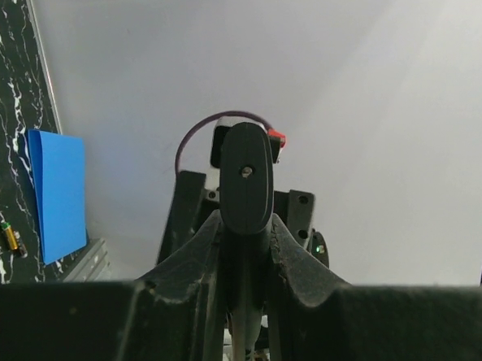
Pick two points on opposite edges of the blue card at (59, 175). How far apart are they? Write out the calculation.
Real size ~ 22.8 cm
Opposite edges: (54, 134), (69, 253)
Size in pixels = sqrt((69 - 54)**2 + (253 - 134)**2) = 120 px
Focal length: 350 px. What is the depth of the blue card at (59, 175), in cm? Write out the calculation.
Depth = focal length * real size / size in pixels = 350 * 22.8 / 120 = 66.5 cm
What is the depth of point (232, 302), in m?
0.107
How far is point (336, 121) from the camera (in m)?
0.760
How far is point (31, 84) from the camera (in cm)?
60.6
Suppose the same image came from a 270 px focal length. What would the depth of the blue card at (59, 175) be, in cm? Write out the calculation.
Depth = focal length * real size / size in pixels = 270 * 22.8 / 120 = 51.3 cm
